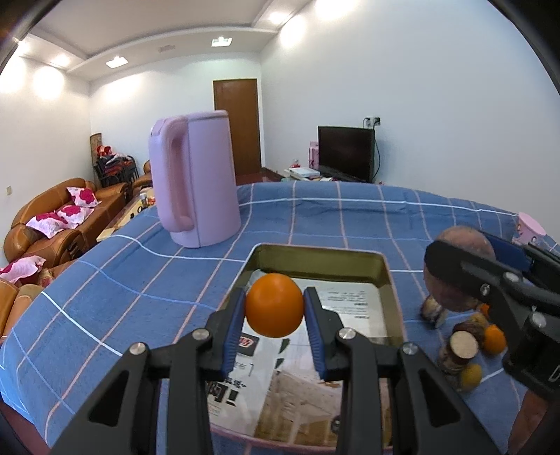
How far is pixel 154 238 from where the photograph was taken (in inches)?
13.57

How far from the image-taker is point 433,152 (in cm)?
101.4

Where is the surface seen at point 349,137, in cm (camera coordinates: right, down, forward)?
(63.4, -86.3, 158.0)

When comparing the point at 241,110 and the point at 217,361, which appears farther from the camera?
the point at 241,110

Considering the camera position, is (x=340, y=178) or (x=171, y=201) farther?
(x=340, y=178)

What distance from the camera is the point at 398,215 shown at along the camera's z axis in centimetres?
36.5

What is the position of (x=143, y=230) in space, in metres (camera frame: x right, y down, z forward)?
(-0.241, -0.016, 0.345)

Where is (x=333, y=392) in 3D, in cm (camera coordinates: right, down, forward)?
(4.7, 12.1, 13.3)

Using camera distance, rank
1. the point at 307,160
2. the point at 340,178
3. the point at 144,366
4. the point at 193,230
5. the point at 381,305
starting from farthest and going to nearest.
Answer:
the point at 307,160
the point at 340,178
the point at 193,230
the point at 381,305
the point at 144,366

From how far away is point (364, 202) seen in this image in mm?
385

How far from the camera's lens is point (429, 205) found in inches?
14.07

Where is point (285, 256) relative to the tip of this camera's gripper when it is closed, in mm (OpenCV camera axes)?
(14, -14, 123)

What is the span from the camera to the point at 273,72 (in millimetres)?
2857

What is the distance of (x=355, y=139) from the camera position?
4.977ft

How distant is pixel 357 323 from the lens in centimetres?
19.4

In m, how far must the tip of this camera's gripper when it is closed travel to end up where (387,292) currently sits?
0.127

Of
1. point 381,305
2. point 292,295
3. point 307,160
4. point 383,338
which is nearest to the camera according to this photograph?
point 292,295

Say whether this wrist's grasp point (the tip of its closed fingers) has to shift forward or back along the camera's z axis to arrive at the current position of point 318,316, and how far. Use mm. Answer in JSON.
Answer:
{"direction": "back", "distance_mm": 40}

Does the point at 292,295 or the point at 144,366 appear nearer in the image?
the point at 144,366

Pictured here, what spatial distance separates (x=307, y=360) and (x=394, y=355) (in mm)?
116

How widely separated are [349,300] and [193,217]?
0.822 ft

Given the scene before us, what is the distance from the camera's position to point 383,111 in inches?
50.99

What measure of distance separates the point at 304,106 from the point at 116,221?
2.490 meters

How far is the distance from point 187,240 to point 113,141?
433.5cm

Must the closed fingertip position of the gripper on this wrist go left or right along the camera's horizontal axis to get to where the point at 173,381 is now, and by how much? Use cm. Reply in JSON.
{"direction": "left", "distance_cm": 3.1}

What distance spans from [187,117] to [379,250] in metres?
0.348

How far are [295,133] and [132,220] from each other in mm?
2872
